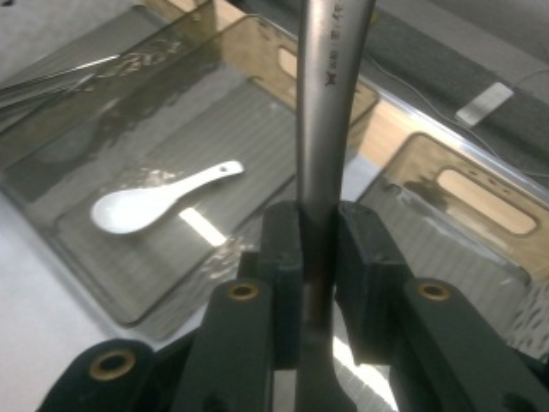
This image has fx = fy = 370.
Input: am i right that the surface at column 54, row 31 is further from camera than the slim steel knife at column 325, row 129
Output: yes
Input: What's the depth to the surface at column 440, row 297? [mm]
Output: 65
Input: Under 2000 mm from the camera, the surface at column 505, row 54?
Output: yes
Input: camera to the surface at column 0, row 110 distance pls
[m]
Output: 0.384
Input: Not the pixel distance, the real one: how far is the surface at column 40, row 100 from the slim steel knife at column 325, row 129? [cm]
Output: 40.8
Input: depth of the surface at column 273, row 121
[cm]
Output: 38.8
